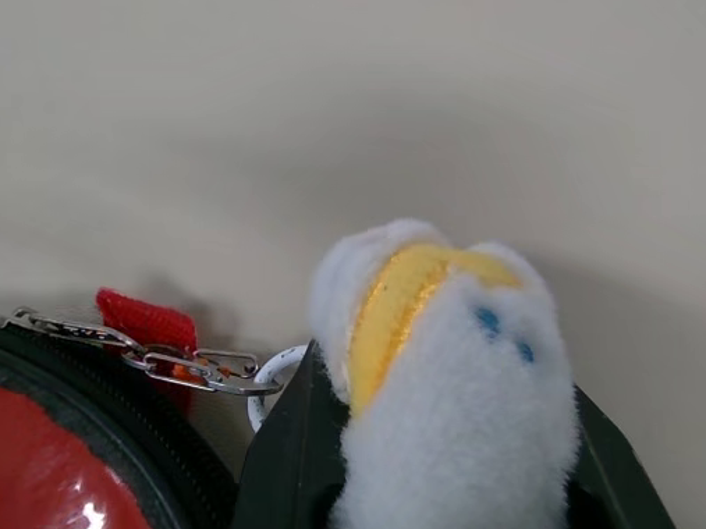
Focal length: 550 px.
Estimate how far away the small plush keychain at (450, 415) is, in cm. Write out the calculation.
Real size ≈ 2.7 cm
Opposite edges: (349, 425), (573, 404)
Size in the image = √((573 - 349)² + (425 - 404)²) = 225 px
Depth = focal length × real size / size in the image = 550 × 2.7 / 225 = 6.6 cm
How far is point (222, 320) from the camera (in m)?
0.13
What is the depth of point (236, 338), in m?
0.13
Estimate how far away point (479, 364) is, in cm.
6.1
